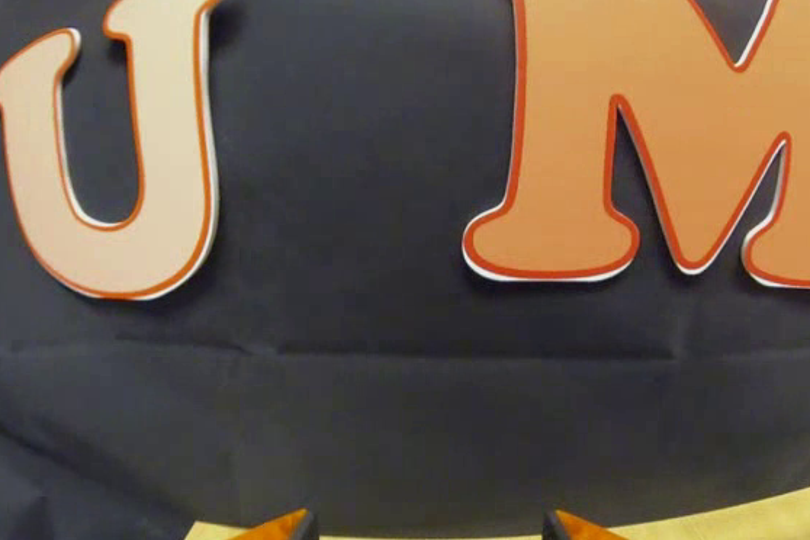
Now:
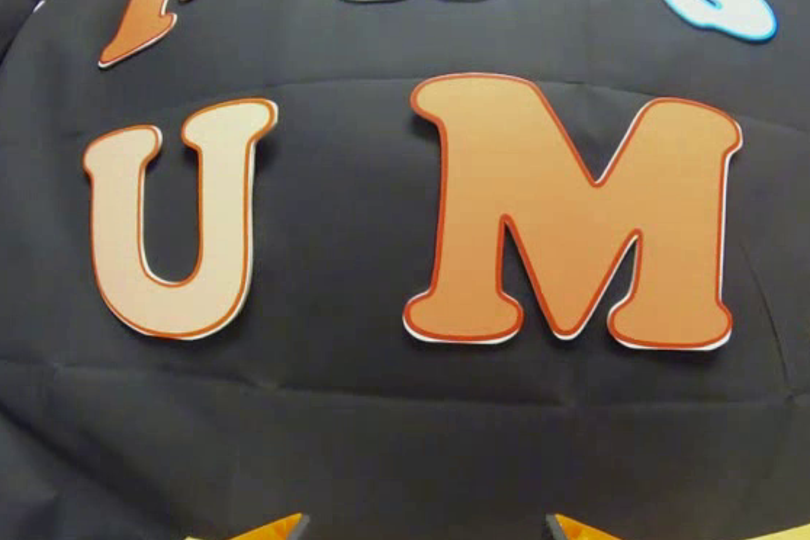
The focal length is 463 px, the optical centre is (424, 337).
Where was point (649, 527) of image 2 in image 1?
[743, 488]
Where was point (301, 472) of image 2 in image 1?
[322, 451]
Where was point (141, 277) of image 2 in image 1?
[74, 224]
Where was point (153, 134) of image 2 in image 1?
[68, 37]
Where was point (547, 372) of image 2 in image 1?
[659, 317]
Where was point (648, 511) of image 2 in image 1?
[747, 471]
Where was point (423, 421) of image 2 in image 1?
[490, 390]
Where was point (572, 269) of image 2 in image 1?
[707, 177]
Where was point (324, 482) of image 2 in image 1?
[354, 462]
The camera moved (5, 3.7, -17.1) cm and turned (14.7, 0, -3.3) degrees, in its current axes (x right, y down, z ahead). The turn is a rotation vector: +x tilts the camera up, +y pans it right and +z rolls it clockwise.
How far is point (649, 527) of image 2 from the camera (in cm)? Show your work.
Match in image 1: (743, 488)
Lens distortion: too large to triangulate
Depth ≈ 56.7 cm
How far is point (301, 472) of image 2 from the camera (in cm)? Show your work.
Match in image 1: (322, 451)
Lens distortion: too large to triangulate
Depth ≈ 55.6 cm
